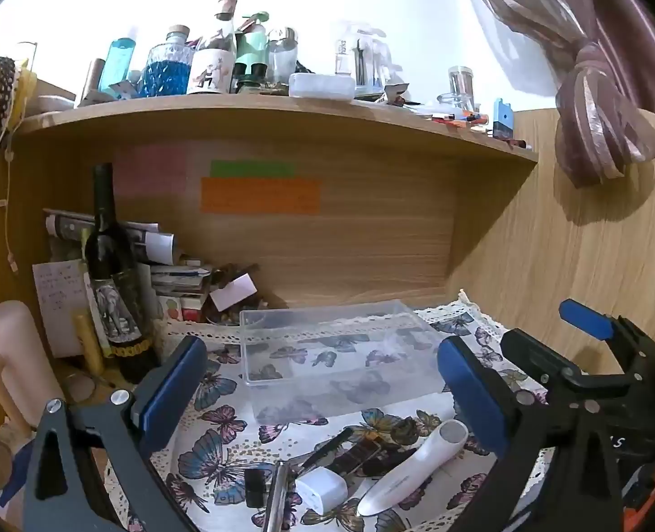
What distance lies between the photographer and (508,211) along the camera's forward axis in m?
0.418

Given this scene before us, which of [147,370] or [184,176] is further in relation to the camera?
[184,176]

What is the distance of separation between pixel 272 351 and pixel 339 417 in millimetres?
163

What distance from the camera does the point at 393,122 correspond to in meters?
0.263

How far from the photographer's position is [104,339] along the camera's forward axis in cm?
29.1

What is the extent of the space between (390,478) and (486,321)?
1.245 feet

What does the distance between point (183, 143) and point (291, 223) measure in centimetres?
23.8

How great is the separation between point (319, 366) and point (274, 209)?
0.269 m

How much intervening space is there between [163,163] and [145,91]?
0.195 metres

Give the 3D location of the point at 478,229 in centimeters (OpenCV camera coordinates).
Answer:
(30.5, -7.2, 50.1)

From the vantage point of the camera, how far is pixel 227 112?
23.6 cm

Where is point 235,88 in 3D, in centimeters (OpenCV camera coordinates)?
(-10.6, -20.5, 26.2)

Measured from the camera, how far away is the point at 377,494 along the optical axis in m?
0.176

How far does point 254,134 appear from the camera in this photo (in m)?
0.375

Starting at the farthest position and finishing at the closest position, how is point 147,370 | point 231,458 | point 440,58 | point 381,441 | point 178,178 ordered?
point 440,58, point 178,178, point 147,370, point 381,441, point 231,458

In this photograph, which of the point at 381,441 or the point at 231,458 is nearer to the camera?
the point at 231,458

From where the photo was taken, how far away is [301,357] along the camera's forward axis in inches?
15.99

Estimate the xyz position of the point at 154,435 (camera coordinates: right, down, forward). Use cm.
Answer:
(-5.0, 4.9, 5.8)

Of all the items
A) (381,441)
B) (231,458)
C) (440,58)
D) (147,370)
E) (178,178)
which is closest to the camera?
(231,458)

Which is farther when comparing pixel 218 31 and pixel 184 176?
pixel 184 176

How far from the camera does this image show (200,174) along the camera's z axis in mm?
413

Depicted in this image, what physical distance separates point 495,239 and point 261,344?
45.6 centimetres

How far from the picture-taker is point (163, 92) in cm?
21.7
